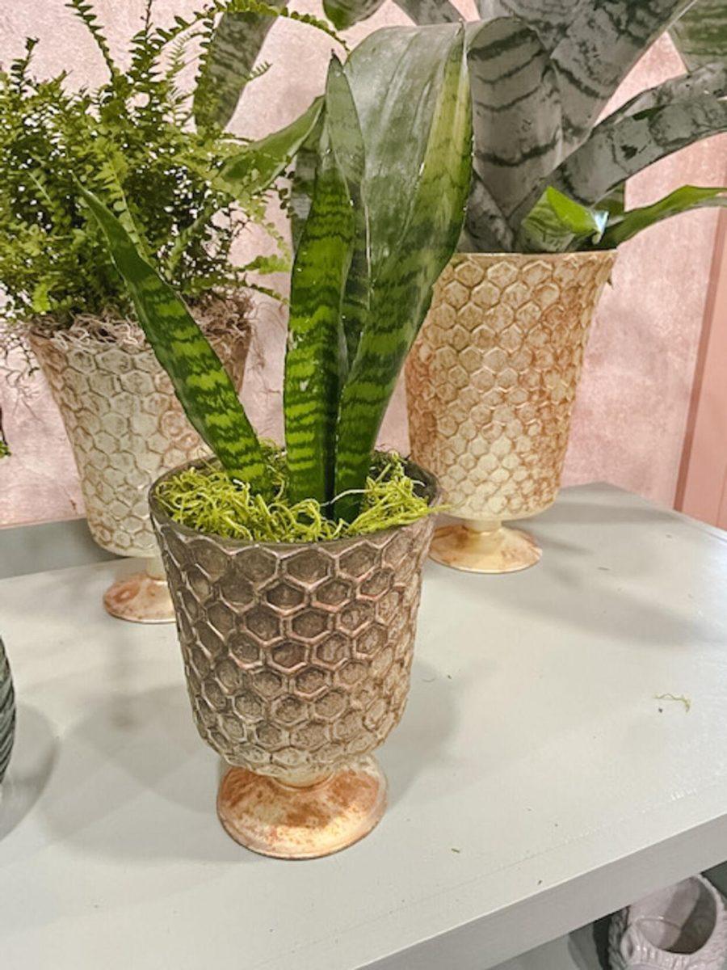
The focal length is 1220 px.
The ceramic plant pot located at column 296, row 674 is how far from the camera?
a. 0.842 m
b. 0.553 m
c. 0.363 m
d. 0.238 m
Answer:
b. 0.553 m
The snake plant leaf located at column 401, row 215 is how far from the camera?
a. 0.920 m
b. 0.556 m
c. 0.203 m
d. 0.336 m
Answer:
b. 0.556 m
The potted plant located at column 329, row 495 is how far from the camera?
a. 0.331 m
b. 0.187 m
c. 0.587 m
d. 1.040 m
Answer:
c. 0.587 m
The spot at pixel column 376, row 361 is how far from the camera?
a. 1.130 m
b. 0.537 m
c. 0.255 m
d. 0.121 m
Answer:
b. 0.537 m
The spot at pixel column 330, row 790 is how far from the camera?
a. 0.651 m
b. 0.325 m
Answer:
a. 0.651 m
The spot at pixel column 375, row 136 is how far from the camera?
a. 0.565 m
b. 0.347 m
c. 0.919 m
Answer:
a. 0.565 m
